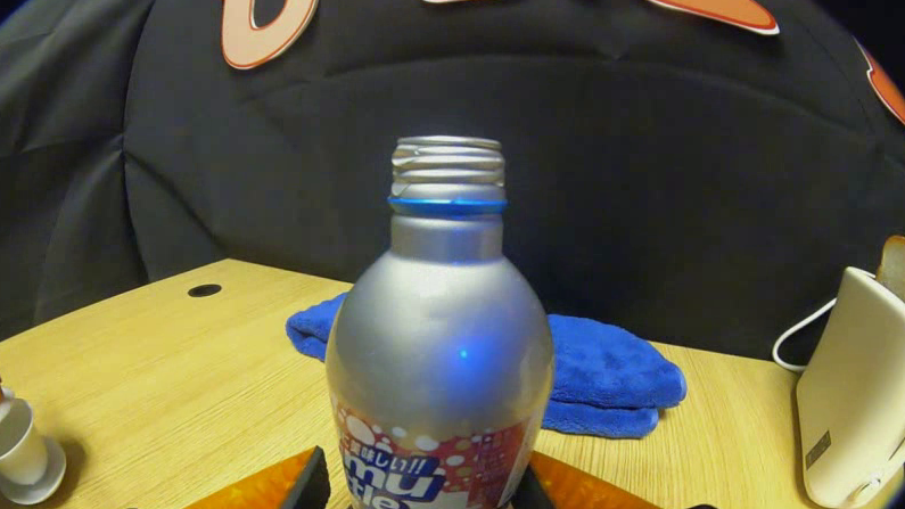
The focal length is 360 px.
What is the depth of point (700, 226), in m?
0.229
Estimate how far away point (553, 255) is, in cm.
31.5
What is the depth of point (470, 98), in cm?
27.1
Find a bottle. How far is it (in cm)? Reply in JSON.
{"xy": [438, 351], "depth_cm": 7.5}
